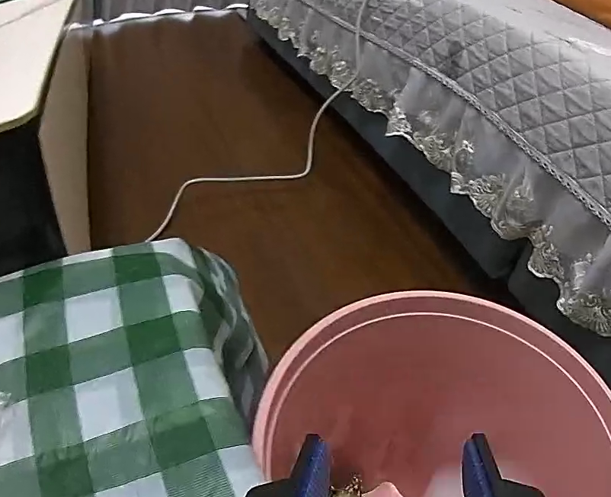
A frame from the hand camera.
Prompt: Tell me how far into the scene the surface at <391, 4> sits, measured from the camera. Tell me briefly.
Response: Its depth is about 74.5 cm.

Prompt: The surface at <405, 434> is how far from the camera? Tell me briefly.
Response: The camera is 39.9 cm from the surface at <405, 434>.

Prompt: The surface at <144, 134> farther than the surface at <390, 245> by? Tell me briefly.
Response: Depth difference is 22.2 cm.

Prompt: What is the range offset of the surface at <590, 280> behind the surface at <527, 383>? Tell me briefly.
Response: I'd say 15.5 cm.

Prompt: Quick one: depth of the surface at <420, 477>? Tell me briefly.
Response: Around 40.0 cm.

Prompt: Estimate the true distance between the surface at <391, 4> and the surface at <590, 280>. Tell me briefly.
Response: Estimated: 57.6 cm.

